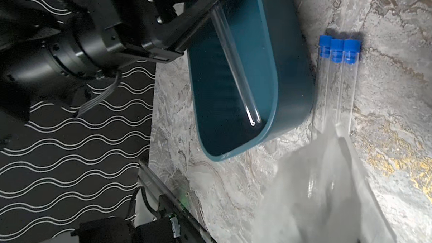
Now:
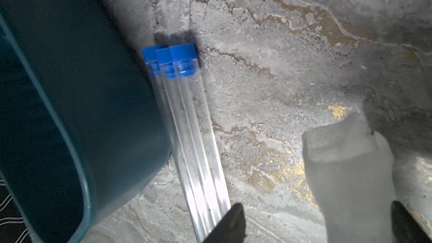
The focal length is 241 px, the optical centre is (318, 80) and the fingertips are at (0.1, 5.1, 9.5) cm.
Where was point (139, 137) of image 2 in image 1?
[289, 101]
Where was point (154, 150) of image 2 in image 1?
[294, 114]
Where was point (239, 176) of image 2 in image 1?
[360, 153]
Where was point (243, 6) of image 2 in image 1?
[415, 24]
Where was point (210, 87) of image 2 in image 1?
[361, 77]
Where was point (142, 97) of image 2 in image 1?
[303, 71]
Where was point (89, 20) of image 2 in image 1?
[286, 8]
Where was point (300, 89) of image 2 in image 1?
out of view
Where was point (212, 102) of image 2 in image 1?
[358, 89]
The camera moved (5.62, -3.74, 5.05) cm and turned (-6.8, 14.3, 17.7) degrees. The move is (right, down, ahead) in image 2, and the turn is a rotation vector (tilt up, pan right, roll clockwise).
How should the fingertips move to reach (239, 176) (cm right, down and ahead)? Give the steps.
In image 1: (360, 153)
Lens distortion: small
Corrected for the turn = (360, 153) rotated by (6.8, -14.3, -17.7) degrees = (315, 116)
Disparity in x = 315 − 239 = 76 px
Pixels from centre = 315 − 318 = -3 px
Depth = (focal length × move right − pixels from centre × move ahead) ÷ disparity = (241 × 5.62 − (-3) × 5.05) ÷ 76 = (1354.42 − (-15.15)) ÷ 76 = 1369.57 ÷ 76 = 18.0 cm
Right of the camera ≈ -5.9 cm
Down from the camera ≈ 6.7 cm
From the fingertips = (right, down, depth) − fingertips = (-5.9, 6.7, 18.0) − (0.1, 5.1, 9.5) = (-6.0, 1.6, 8.5) cm
If I closed now, would that point be between the fingertips? no
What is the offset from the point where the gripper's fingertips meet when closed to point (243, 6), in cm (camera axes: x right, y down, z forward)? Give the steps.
In image 1: (415, 24)
Lens distortion: small
Corrected for the turn = (415, 24) rotated by (6.8, -14.3, -17.7) degrees = (328, -20)
Disparity in x = 328 − 243 = 85 px
Pixels from centre = 328 − 318 = 10 px
Depth = (focal length × move right − pixels from centre × move ahead) ÷ disparity = (241 × 5.62 − 10 × 5.05) ÷ 85 = (1354.42 − 50.5) ÷ 85 = 1303.92 ÷ 85 = 15.3 cm
Right of the camera ≈ -4.8 cm
Down from the camera ≈ -4.4 cm
From the fingertips = (right, down, depth) − fingertips = (-4.8, -4.4, 15.3) − (0.1, 5.1, 9.5) = (-4.9, -9.5, 5.8) cm
If I closed now, would that point be between the fingertips? no
